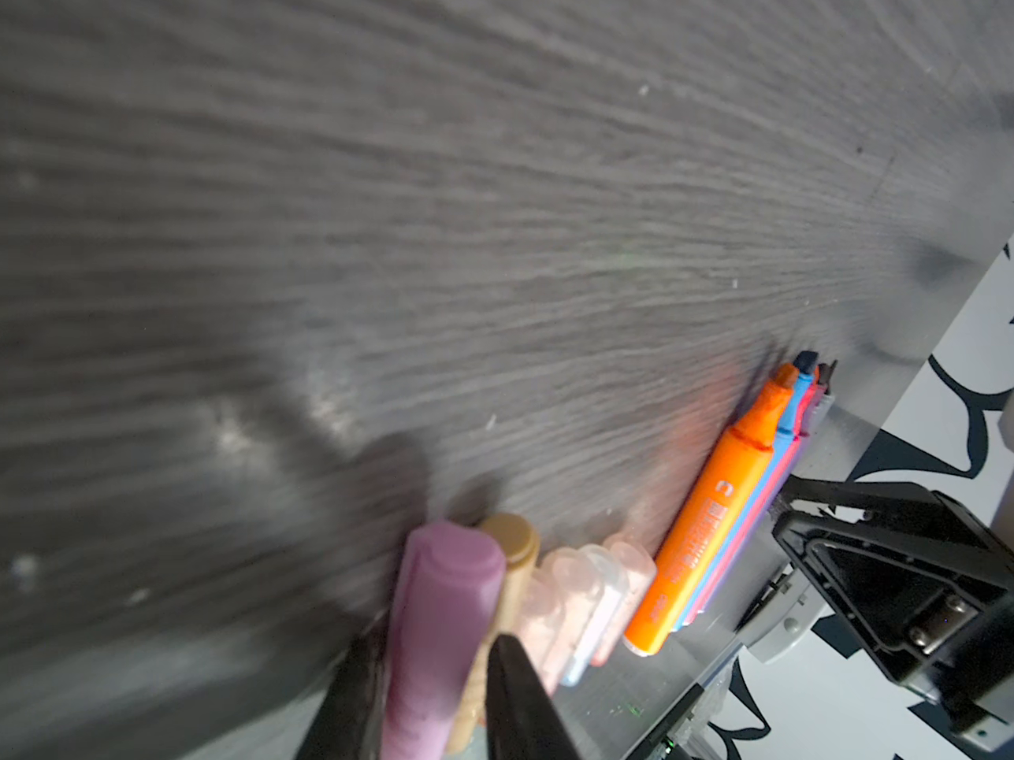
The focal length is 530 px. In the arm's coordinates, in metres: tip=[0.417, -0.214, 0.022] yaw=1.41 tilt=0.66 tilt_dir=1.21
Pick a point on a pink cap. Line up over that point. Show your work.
Pink cap: at (447, 598)
Going straight down, the gripper lands at: (425, 673)
Error right in the image ≈ 0.000 m
Error up in the image ≈ 0.023 m
Image right, in the arm's axes = (cos(yaw), sin(yaw)) = (cos(1.41), sin(1.41)) = (0.160, 0.987)
Image up, in the arm's axes = (-sin(yaw), cos(yaw)) = (-0.987, 0.160)
Move = error right · image right + error up · image up = 0.000 · (0.160, 0.987) + 0.023 · (-0.987, 0.160) = (-0.023, 0.004) m
New position = tip + move = (0.417, -0.214) + (-0.023, 0.004) = (0.394, -0.210) m
Length of the move = √((-0.023)² + 0.004²) = 0.023 m
Already lined up (within 0.02 m)? 0.023 ≥ 0.02, so no
